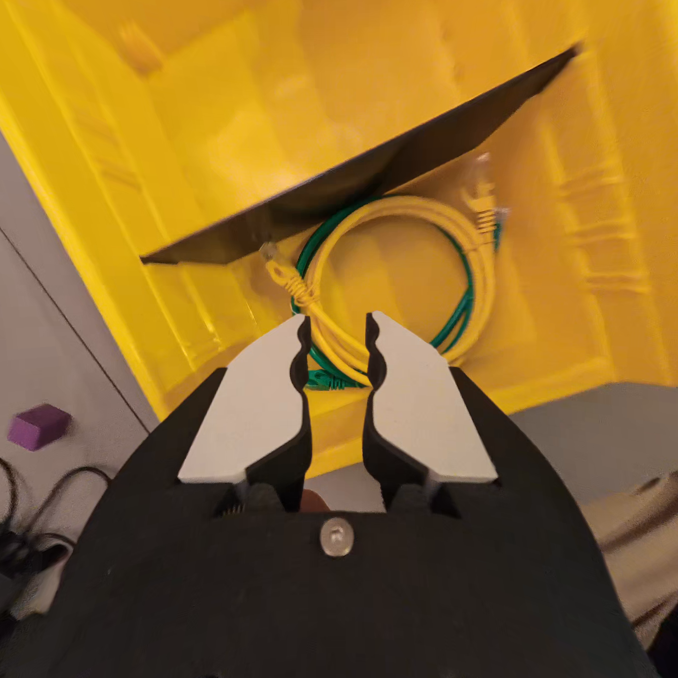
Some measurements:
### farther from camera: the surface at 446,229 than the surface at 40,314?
nope

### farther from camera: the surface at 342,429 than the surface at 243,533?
yep

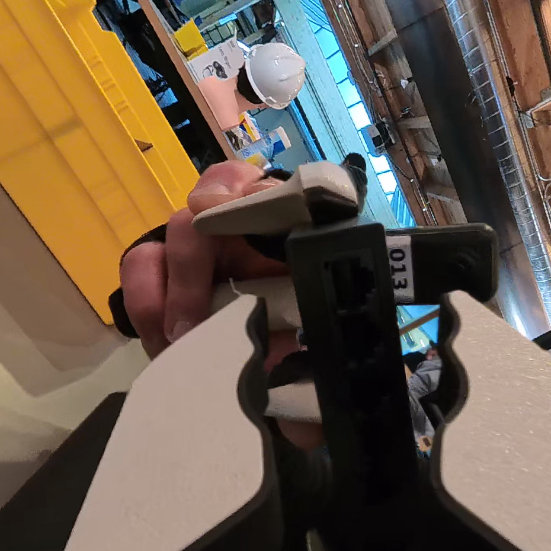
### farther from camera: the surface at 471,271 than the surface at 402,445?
yep

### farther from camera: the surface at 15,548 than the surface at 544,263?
nope

